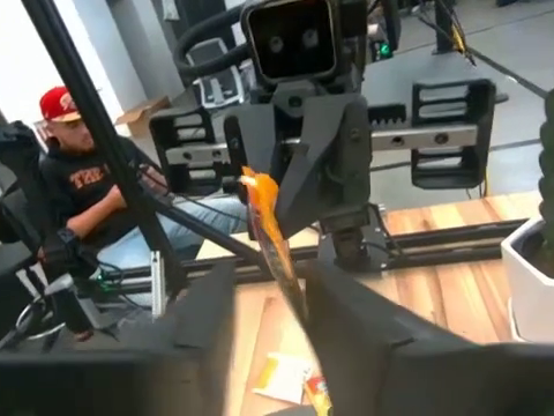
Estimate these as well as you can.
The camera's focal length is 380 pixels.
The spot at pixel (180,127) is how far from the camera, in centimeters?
22.7 cm.

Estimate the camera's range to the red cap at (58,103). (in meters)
1.485 m.

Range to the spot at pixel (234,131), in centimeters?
20.1 cm.

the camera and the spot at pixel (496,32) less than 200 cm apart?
No.

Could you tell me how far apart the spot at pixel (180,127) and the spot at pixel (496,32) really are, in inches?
229.2 in.

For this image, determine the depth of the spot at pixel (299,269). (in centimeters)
72.0 cm.

